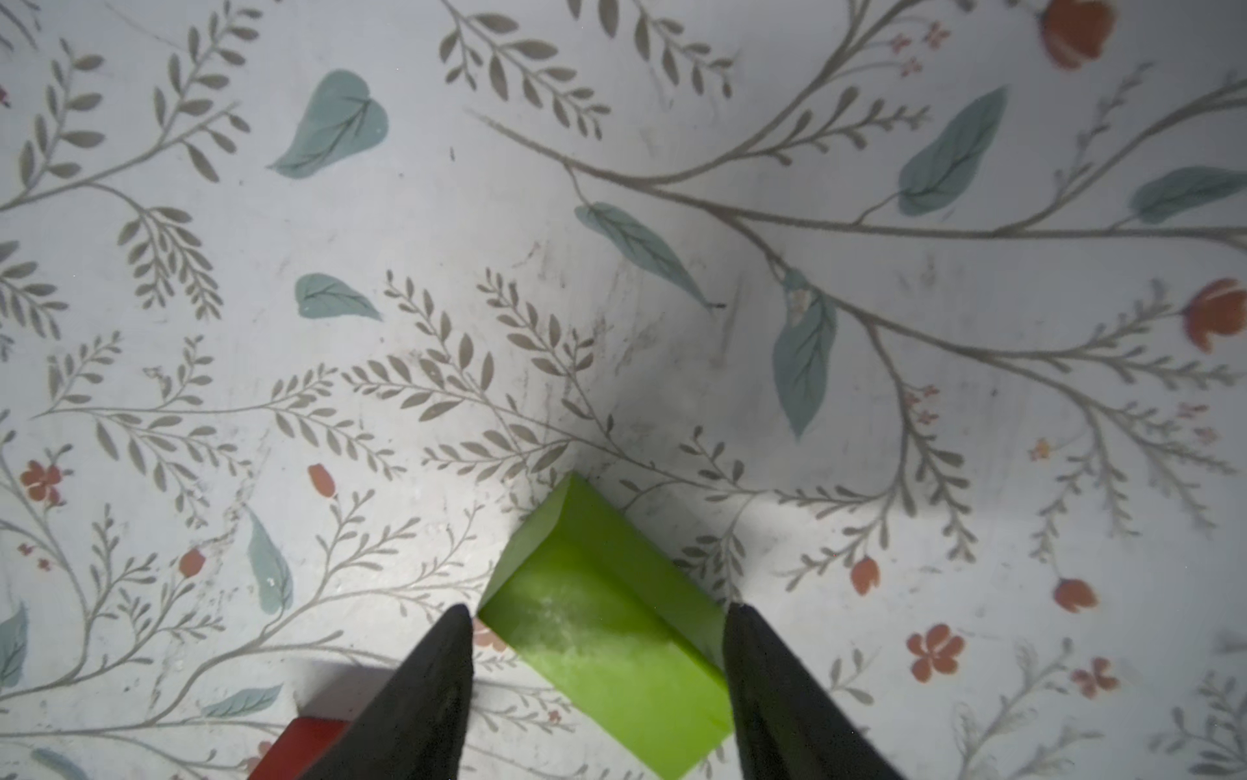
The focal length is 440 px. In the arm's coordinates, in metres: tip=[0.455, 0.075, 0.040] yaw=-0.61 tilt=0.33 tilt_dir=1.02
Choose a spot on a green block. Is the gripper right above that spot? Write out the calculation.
Green block: at (608, 634)
Where the gripper would land: (606, 631)
Error right in the image ≈ 0.000 m
Error up in the image ≈ 0.001 m
Image right, in the arm's axes = (cos(yaw), sin(yaw)) = (cos(-0.61), sin(-0.61)) = (0.820, -0.573)
Image up, in the arm's axes = (-sin(yaw), cos(yaw)) = (0.573, 0.820)
Move = error right * image right + error up * image up = 0.000 * (0.820, -0.573) + 0.001 * (0.573, 0.820) = (0.001, 0.001) m
New position = tip + move = (0.455, 0.075) + (0.001, 0.001) = (0.456, 0.076) m
Distance to move = sqrt(0.001^2 + 0.001^2) = 0.001 m
Lined up (within 0.02 m)? 0.001 < 0.02, so yes
